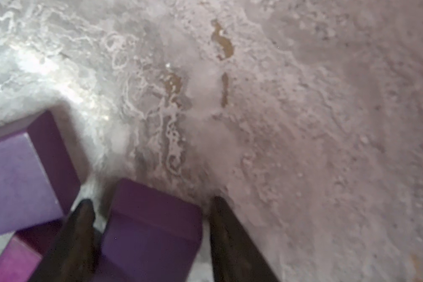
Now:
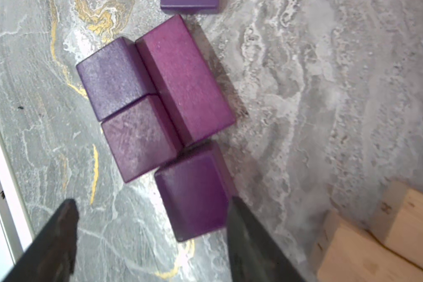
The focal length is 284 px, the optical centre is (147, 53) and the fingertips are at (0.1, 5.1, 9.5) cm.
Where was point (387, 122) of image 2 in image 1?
[345, 253]
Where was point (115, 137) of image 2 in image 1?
out of view
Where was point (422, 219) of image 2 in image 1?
out of view
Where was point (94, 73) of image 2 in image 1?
out of view
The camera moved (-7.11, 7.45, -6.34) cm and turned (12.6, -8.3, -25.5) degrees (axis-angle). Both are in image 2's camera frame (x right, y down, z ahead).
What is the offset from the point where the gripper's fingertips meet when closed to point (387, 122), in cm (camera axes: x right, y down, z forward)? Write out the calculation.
In image 1: (345, 253)
Lens distortion: small
With the camera's turn undone = (345, 253) rotated by (-12.6, 8.3, 25.5) degrees = (308, 512)
Disparity in y = 512 - 122 = 390 px
Pixels from centre = 512 - 53 = 459 px
Depth = (focal length * move down - pixels from centre * move ahead) / disparity = (284 * 7.45 - 459 * (-6.34)) / 390 = (2115.8 - (-2910.06)) / 390 = 5025.86 / 390 = 12.9 cm
Right of the camera ~ 10.9 cm
Down from the camera ~ 2.9 cm
From the fingertips = (right, down, depth) - fingertips = (10.9, 2.9, 12.9) - (0.1, 5.1, 9.5) = (10.8, -2.2, 3.4) cm
Between the fingers? no
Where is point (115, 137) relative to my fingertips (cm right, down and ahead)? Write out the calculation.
In image 1: out of view, so can't triangulate
Depth by eye ~ 13.9 cm
Right of the camera ~ -1.6 cm
Down from the camera ~ 3.9 cm
From the fingertips = (right, down, depth) - fingertips = (-1.6, 3.9, 13.9) - (0.1, 5.1, 9.5) = (-1.7, -1.2, 4.4) cm
Between the fingers? no
